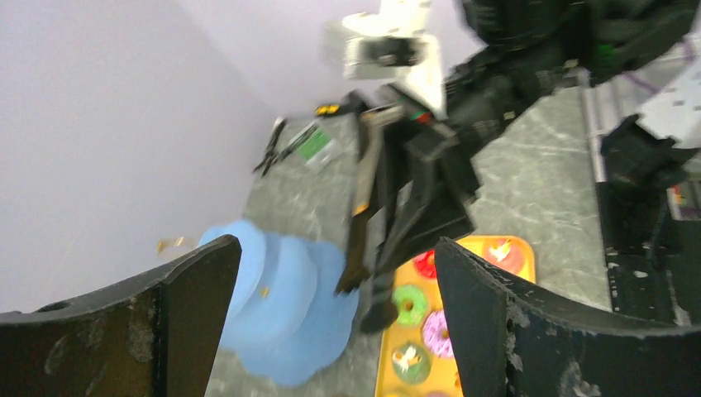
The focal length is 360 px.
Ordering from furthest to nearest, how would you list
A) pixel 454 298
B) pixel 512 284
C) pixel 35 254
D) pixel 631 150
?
pixel 35 254 > pixel 631 150 > pixel 454 298 > pixel 512 284

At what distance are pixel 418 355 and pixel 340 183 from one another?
0.388 m

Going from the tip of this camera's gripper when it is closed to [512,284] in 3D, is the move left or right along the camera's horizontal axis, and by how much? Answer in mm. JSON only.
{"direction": "right", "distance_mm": 49}

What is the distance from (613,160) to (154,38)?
78.4 centimetres

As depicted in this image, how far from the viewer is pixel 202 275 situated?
11.2cm

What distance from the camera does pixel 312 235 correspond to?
736mm

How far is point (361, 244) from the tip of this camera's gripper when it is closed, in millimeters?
168

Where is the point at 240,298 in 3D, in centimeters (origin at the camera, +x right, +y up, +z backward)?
(-14.5, -12.9, -47.1)

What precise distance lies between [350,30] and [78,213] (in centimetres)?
56.6

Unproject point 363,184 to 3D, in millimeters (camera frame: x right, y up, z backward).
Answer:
(11, 12, -275)

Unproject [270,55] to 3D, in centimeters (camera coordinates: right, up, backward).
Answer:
(-17.7, 32.6, -79.7)

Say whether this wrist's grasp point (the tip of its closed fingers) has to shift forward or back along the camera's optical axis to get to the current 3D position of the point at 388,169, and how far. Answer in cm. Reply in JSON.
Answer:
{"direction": "forward", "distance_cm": 10.8}

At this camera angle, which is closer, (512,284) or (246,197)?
(512,284)

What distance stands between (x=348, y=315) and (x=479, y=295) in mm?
542

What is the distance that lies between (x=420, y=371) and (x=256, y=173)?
1.980ft

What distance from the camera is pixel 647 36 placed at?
21.9cm

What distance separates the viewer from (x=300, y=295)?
552 mm

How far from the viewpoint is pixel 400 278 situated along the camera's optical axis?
607 mm

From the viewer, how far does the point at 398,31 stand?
0.598 feet

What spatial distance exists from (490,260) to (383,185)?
347 millimetres

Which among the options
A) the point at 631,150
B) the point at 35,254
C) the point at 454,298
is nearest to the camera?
the point at 454,298

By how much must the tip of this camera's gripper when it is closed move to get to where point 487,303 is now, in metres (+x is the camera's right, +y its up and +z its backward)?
(0.042, -0.009, 0.058)

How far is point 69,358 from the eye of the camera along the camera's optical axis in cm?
6.0

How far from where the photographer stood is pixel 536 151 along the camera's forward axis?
2.044 feet

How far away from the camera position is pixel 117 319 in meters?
0.072

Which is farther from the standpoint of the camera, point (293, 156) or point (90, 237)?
point (293, 156)

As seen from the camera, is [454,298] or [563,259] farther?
[563,259]
